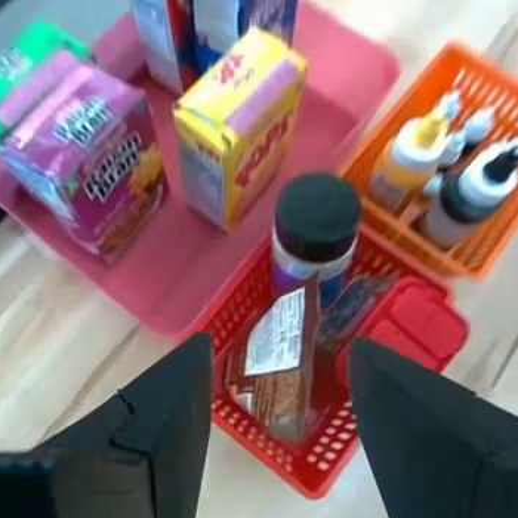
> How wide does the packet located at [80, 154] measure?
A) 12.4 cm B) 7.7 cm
B
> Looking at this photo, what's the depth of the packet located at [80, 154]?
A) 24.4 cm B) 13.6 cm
A
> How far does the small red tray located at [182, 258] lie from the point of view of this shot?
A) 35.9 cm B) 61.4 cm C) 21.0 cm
A
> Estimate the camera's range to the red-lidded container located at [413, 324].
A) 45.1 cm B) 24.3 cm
B
